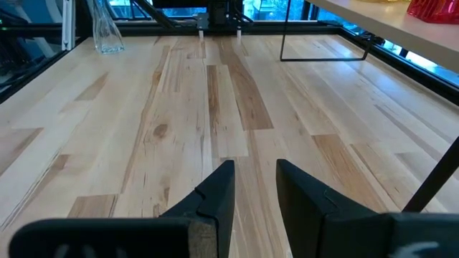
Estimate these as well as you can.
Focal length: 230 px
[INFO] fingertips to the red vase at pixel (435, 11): 234 millimeters
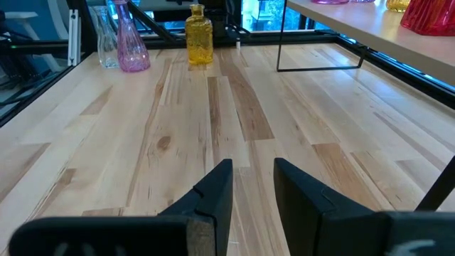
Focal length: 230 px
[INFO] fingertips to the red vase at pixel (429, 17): 235 millimeters
